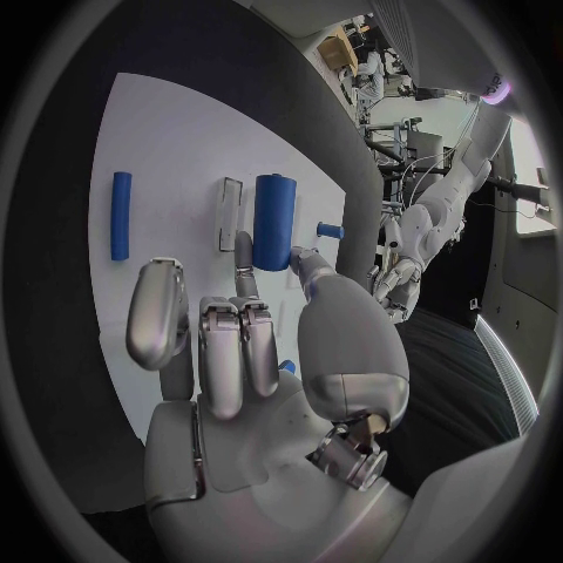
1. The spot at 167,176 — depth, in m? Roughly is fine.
Roughly 0.10 m from the viewpoint.
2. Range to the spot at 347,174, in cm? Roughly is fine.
I'd estimate 31 cm.
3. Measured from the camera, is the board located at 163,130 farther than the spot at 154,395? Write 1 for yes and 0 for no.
0
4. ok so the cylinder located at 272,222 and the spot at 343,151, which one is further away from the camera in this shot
Probably the spot at 343,151.
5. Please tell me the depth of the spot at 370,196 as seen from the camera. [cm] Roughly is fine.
Estimated at 44 cm.
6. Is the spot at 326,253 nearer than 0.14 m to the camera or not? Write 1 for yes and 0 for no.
0
